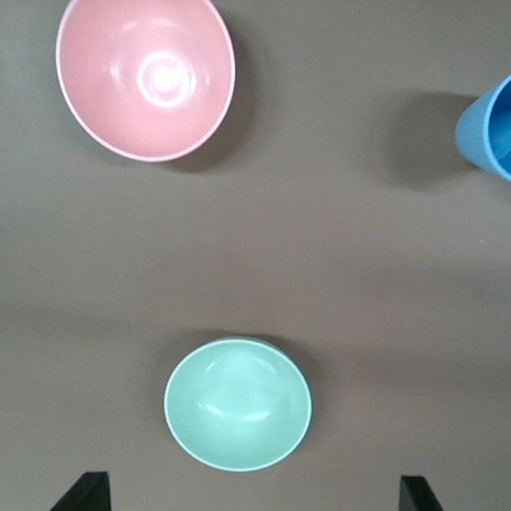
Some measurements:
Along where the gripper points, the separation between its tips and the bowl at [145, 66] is 10.8 inches.
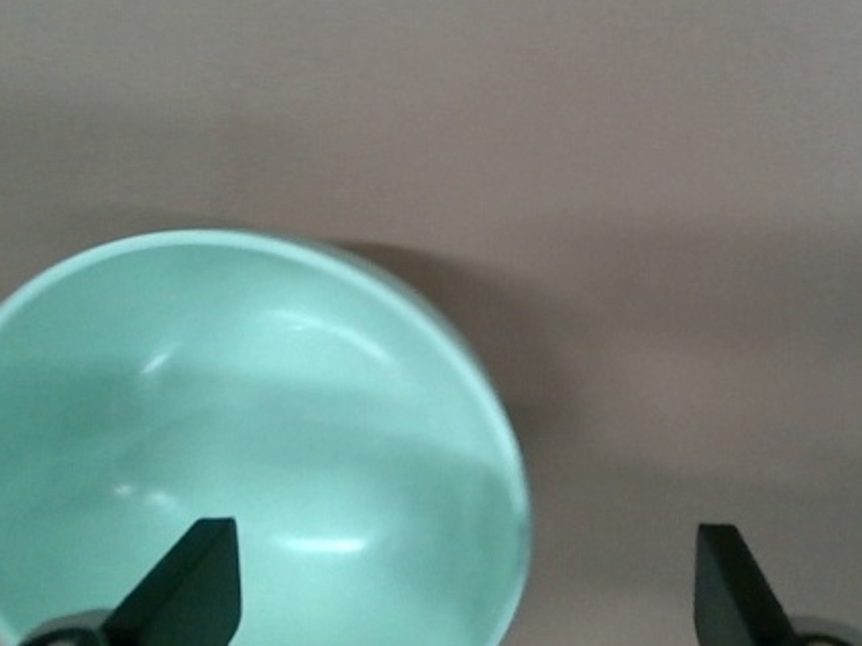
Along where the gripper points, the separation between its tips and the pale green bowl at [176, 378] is 2.4 inches.
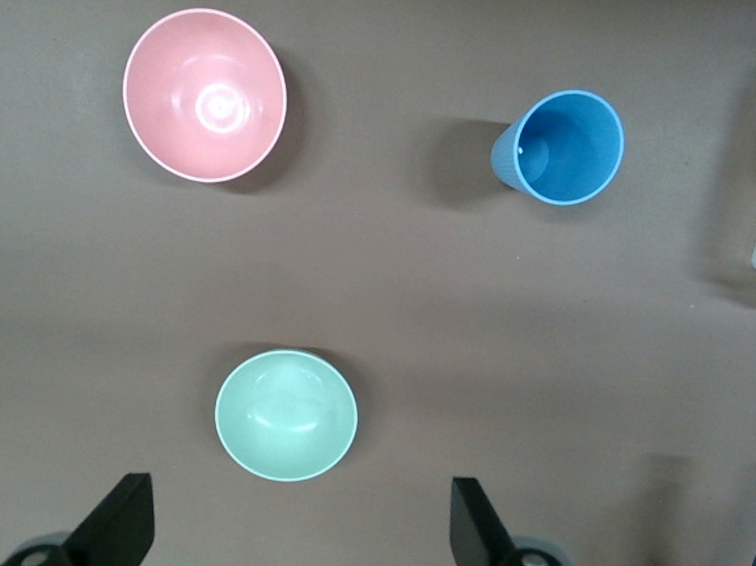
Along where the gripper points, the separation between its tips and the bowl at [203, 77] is 12.4 inches.
